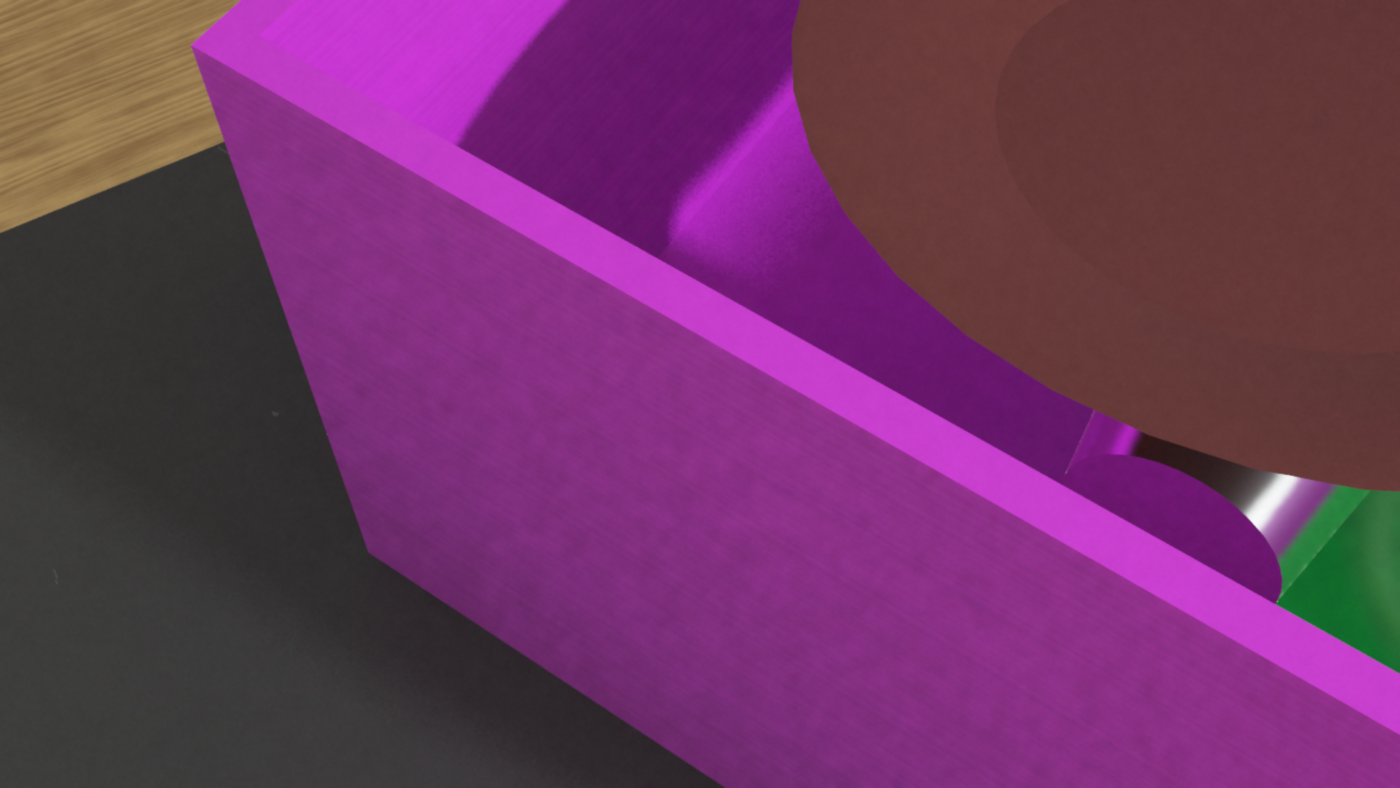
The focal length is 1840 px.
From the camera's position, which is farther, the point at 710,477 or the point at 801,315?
the point at 801,315

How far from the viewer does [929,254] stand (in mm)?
369

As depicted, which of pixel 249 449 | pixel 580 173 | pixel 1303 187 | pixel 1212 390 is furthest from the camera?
pixel 249 449

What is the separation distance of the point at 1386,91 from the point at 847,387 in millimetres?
190

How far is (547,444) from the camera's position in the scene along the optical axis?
15.98 inches

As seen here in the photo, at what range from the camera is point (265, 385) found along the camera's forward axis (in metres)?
0.583

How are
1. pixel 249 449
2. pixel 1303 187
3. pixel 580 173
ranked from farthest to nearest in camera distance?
pixel 249 449 → pixel 580 173 → pixel 1303 187

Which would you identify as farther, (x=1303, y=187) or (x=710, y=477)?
(x=1303, y=187)

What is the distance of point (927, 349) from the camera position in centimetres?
58.5

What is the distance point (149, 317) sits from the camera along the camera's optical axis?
1.959 ft

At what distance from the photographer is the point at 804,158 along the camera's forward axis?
2.055ft

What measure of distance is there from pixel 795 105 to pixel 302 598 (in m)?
0.240

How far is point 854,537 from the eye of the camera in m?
0.349

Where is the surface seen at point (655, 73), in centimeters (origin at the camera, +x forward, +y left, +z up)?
(53.3, 1.3, 9.3)

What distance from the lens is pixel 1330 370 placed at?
369 millimetres

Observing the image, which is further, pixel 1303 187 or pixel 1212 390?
pixel 1303 187

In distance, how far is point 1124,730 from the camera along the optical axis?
34.1 centimetres

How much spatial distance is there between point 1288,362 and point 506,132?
207mm

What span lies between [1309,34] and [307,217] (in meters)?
0.243

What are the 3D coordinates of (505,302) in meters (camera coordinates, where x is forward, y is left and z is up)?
(0.365, 0.039, 0.018)

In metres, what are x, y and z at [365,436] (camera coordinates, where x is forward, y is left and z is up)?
(0.475, 0.087, -0.011)

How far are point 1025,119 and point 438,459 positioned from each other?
16.4cm

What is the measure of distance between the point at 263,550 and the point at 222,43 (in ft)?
0.732
